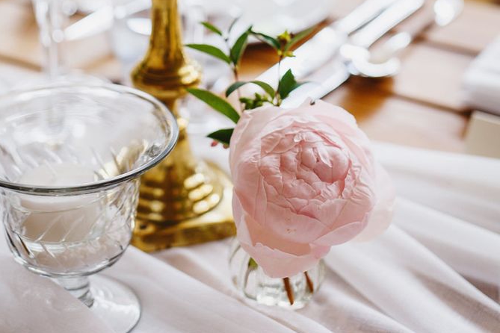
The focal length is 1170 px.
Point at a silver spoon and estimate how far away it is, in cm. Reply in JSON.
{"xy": [402, 40], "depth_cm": 77.4}
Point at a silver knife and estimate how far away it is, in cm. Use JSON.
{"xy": [335, 34], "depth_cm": 76.7}
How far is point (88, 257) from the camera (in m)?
0.53
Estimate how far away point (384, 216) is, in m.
0.52
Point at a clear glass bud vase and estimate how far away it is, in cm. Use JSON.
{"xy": [273, 286], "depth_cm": 55.6}
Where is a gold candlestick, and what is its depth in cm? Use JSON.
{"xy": [167, 77], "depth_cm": 58.3}
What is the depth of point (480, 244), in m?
0.59
